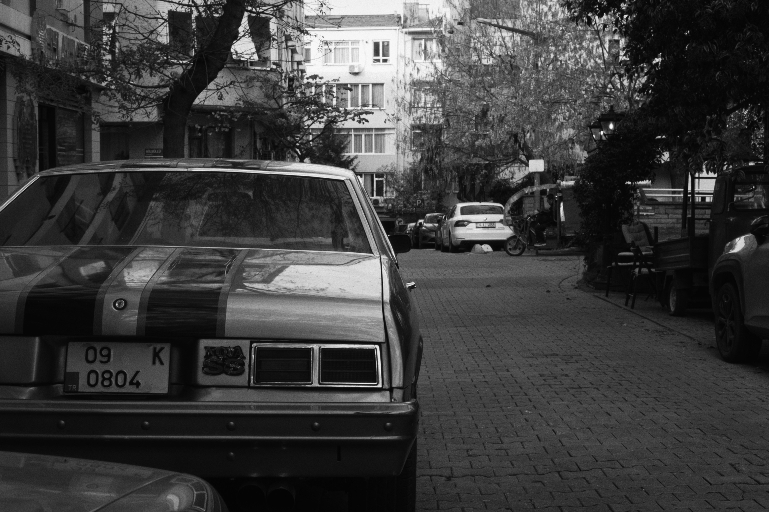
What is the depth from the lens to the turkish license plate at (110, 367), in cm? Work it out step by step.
Edge pixels: (66, 367), (169, 368)
Actual size parallel to the image plane ≈ 30.3 cm
Size in the image = sqrt((169 - 66)^2 + (368 - 367)^2) = 103 px
Focal length ≈ 1130 px
Depth = focal length * actual size / size in the image = 1130 * 30.3 / 103 = 332.4 cm
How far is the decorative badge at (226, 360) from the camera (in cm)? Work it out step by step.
Edge pixels: (203, 362), (244, 362)
Actual size parallel to the image plane ≈ 12.3 cm
Size in the image = 244 - 203 = 41 px
Depth = focal length * actual size / size in the image = 1130 * 12.3 / 41 = 339.0 cm
